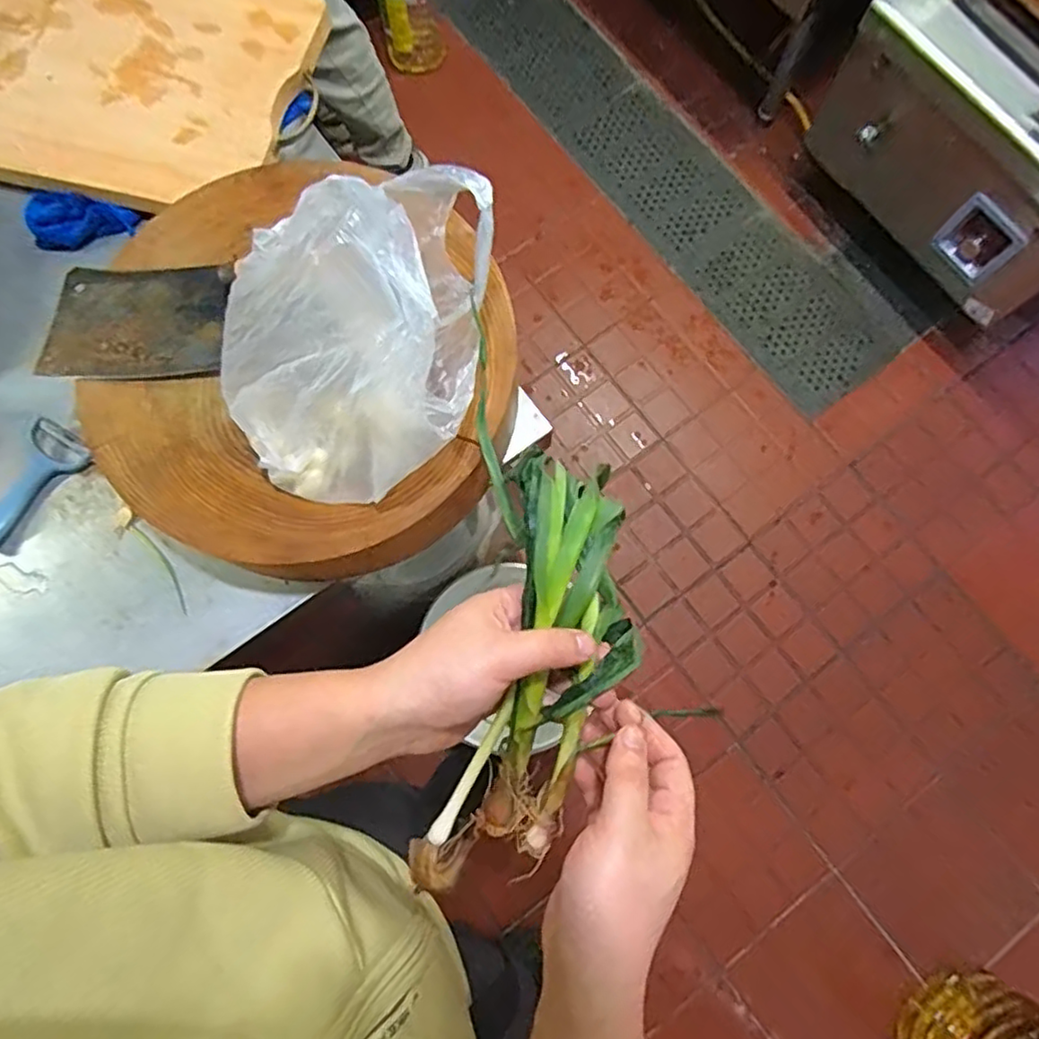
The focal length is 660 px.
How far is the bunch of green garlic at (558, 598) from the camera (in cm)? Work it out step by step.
Endpoints: (532, 452), (447, 891)
True span ≈ 28.1 cm
Span in the image = √((532 − 447)² + (891 − 452)²) = 447 px
Distance from the camera = focal length × true span / span in the image = 660 × 28.1 / 447 = 41.5 cm
